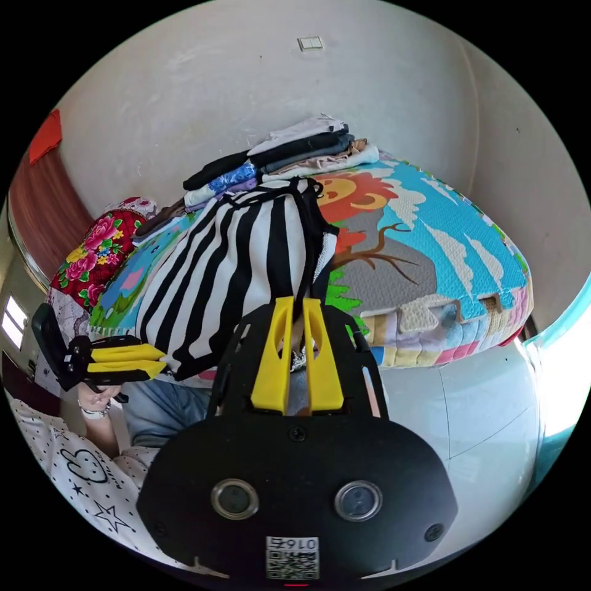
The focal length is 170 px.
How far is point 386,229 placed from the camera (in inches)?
13.08

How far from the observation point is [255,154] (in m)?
0.681

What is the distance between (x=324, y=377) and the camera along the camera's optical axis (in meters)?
0.068

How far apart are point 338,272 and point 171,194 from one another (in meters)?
1.763

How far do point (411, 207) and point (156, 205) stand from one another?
1.958 metres

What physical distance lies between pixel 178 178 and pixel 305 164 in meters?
1.184

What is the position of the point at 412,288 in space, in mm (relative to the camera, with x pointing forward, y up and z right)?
(243, 22, 186)

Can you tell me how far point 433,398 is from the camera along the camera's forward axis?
686 millimetres

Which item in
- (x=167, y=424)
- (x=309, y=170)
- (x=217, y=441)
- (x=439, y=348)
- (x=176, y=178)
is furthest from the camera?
(x=176, y=178)

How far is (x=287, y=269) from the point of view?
1.086 ft

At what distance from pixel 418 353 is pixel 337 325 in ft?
0.772

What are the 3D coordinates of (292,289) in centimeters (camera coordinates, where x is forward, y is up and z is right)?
(29.8, 2.2, -0.8)

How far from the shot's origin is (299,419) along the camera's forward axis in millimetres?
49

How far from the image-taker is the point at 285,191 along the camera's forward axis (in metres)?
0.550

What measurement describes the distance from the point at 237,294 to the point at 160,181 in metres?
1.692

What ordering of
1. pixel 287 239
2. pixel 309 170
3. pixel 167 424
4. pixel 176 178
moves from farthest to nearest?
pixel 176 178 > pixel 309 170 > pixel 167 424 > pixel 287 239

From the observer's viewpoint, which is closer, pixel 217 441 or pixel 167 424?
pixel 217 441

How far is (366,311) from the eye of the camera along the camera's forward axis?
248 millimetres

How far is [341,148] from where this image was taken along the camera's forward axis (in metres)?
0.617

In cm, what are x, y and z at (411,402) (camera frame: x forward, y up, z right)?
(71.4, -53.2, 60.8)

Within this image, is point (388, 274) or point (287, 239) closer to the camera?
point (388, 274)

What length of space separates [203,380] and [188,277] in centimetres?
27.6

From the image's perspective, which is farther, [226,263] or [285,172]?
[285,172]
